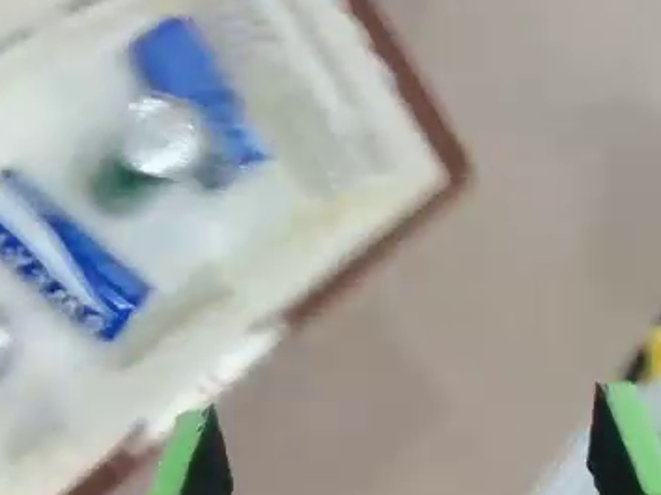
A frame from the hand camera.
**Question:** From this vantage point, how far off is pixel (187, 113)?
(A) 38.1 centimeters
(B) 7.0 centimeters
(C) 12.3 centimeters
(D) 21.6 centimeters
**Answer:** A

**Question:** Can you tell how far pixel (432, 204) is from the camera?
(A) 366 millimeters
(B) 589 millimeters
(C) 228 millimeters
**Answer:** A

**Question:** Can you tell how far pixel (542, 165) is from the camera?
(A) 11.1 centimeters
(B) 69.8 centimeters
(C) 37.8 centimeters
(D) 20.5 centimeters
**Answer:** B

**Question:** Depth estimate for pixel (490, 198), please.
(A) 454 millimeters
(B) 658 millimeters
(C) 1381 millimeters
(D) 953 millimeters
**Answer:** B

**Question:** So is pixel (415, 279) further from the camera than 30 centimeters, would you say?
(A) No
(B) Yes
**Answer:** B

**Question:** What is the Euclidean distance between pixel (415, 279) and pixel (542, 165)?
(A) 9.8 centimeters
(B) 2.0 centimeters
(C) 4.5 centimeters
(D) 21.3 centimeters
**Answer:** D

